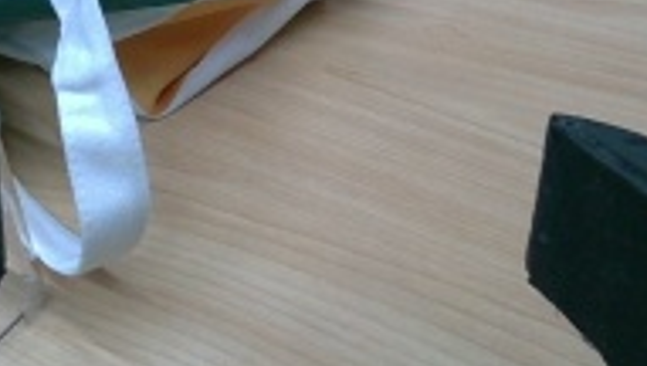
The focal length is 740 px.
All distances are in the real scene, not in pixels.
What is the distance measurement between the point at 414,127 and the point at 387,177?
0.04 m

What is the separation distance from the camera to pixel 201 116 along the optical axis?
33.0cm

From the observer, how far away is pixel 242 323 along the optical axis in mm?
253

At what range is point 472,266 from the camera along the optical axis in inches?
10.84

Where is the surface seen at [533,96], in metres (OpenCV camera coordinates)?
(0.092, -0.040, 0.347)

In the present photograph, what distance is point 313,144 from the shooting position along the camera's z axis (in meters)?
0.32

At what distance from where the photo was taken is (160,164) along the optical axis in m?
0.31

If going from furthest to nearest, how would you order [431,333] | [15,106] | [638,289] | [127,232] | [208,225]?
[15,106] → [208,225] → [431,333] → [127,232] → [638,289]

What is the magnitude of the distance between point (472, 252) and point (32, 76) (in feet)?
0.74

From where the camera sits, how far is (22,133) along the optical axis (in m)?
0.32

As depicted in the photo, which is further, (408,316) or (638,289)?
(408,316)

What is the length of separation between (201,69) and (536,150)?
148 mm

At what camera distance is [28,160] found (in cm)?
31.1

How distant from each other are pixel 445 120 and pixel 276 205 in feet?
0.29

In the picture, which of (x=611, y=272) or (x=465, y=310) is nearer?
(x=611, y=272)

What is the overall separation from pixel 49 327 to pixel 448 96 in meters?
0.20

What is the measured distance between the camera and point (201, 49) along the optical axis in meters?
0.33

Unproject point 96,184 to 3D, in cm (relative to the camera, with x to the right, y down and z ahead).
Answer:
(-7.1, 0.1, 22.2)

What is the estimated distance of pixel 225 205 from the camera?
0.29 metres

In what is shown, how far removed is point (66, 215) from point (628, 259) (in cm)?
23.8

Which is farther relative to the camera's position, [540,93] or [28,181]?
[540,93]

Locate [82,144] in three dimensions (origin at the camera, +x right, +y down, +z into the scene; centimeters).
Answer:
(-7.5, -1.2, 22.1)

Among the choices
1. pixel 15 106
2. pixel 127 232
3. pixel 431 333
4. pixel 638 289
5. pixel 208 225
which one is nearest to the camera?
pixel 638 289
